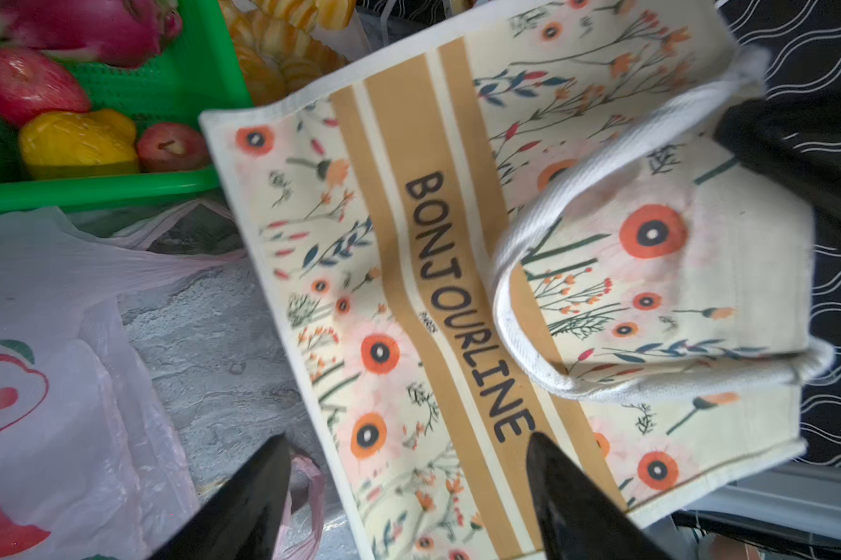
[request] The arm sets a ruler down so it separates the pink carrier seen at 33,298 from the cream tote seen at 456,239. Which side of the ruler is the pink carrier seen at 33,298 on in the image, left or right?
[reply] left
[request] Which way, right or left, should the view swing so the shot moves off the cream tote seen at 456,239 and onto the pink carrier seen at 33,298?
[reply] left
